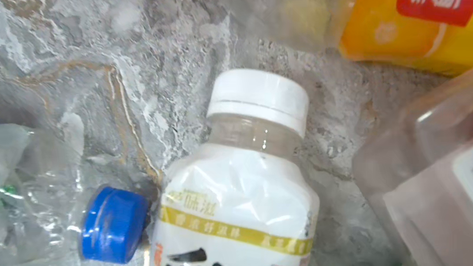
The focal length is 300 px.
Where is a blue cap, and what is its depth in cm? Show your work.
Position in the image: (115, 218)
Edges: (85, 219), (141, 233)
Size in the image = sqrt((141 - 85)**2 + (233 - 219)**2) = 58 px
Real size ~ 2.3 cm
Distance = focal length * real size / size in the image = 300 * 2.3 / 58 = 11.9 cm
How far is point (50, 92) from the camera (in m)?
0.164
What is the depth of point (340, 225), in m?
0.141
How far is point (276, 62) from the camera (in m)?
0.153
